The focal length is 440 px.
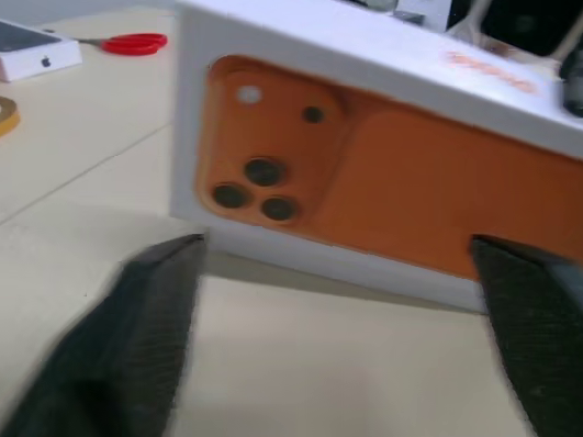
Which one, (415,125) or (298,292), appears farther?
(298,292)

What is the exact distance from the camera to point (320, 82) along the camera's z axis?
132 mm

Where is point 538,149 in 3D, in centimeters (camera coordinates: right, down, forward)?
(8.0, -2.2, 13.8)

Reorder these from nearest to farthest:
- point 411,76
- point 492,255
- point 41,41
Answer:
point 492,255 < point 411,76 < point 41,41

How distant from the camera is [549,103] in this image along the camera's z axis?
0.440 feet

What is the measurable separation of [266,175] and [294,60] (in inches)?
1.83

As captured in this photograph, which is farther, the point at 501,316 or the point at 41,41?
the point at 41,41

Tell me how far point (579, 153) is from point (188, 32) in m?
0.13

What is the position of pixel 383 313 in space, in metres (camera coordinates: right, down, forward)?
(0.046, 0.047, 0.215)

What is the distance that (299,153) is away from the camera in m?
0.15

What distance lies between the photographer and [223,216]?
181 millimetres

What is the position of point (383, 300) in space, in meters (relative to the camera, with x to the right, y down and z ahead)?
(0.048, 0.042, 0.222)

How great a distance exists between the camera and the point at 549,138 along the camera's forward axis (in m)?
0.13

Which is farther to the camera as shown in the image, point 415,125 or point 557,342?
point 415,125

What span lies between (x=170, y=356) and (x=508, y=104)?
0.12 metres

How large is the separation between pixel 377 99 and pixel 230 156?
5.7 centimetres

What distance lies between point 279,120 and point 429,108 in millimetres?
48

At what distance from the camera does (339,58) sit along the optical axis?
4.91 inches

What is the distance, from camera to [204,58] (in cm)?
13.3

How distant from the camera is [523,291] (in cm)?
7.9

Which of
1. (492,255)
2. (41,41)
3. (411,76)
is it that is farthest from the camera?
(41,41)

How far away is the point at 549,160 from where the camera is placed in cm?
14.0

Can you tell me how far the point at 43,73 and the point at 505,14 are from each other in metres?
0.49
